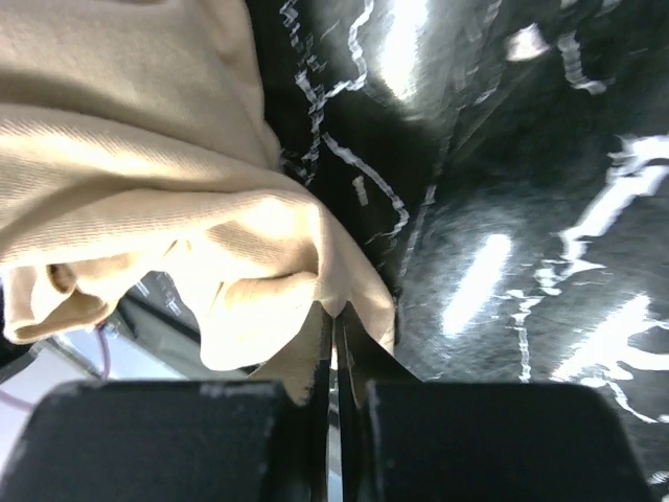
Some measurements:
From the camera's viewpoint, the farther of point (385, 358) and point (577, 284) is point (577, 284).
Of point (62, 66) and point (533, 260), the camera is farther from point (533, 260).
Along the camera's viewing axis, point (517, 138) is 10 centimetres out.
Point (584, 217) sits 10 centimetres from the camera.
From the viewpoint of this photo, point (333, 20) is 10 centimetres away.
